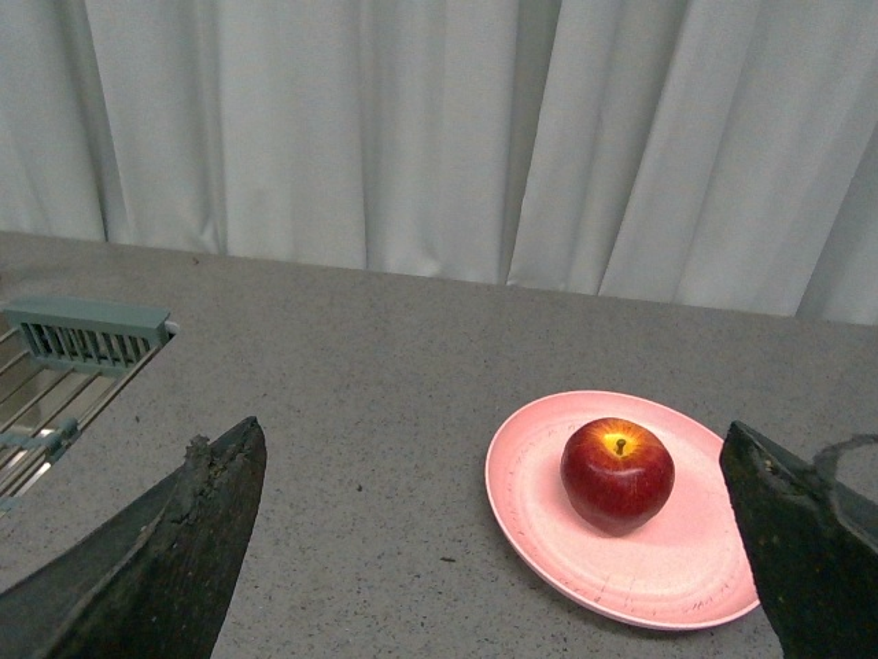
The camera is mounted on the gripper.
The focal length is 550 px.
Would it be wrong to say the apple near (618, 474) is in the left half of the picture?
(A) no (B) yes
(B) yes
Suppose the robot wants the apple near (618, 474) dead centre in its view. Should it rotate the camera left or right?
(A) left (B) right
(B) right
